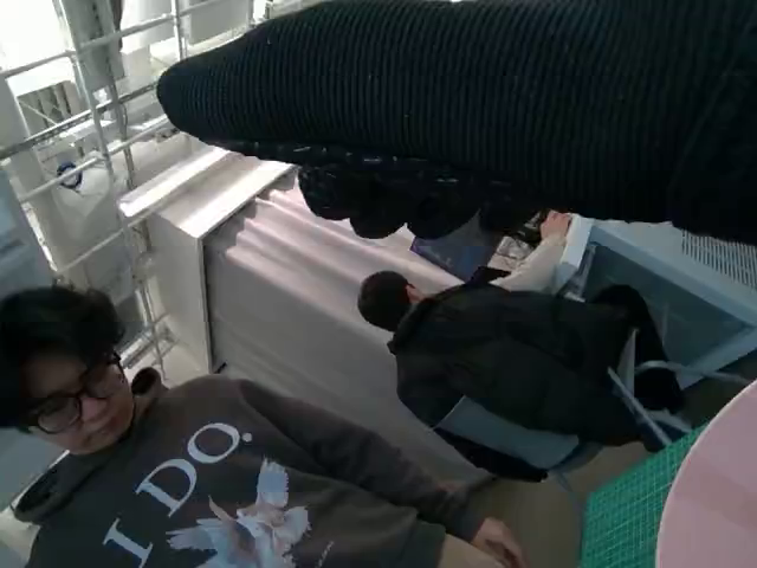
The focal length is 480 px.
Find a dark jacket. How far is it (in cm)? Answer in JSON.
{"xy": [526, 354], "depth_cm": 113.6}
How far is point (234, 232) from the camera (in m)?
3.07
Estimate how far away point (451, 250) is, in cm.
200.0
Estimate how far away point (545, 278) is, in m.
1.27
